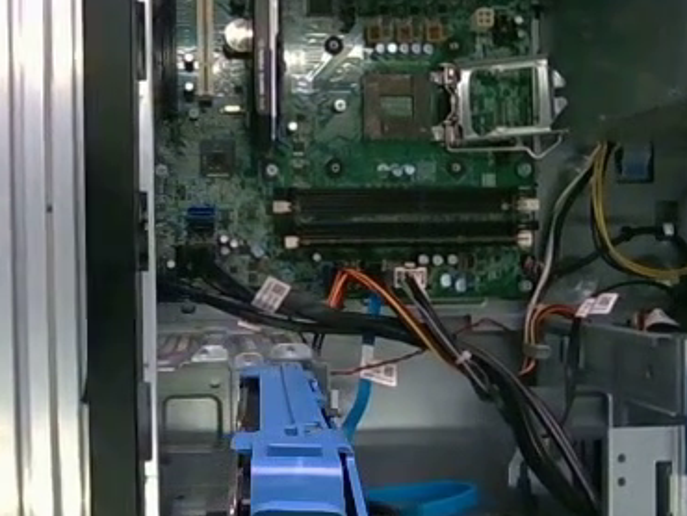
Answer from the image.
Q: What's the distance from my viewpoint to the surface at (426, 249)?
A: 458 mm.
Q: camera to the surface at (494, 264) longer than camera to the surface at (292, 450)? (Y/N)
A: Y.
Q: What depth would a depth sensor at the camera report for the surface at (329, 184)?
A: 452 mm.
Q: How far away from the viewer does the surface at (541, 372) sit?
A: 459 mm.
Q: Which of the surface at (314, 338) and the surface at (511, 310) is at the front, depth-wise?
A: The surface at (314, 338).
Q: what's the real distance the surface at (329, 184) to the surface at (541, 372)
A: 170 mm.
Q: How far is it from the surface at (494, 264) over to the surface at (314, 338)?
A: 134 mm.
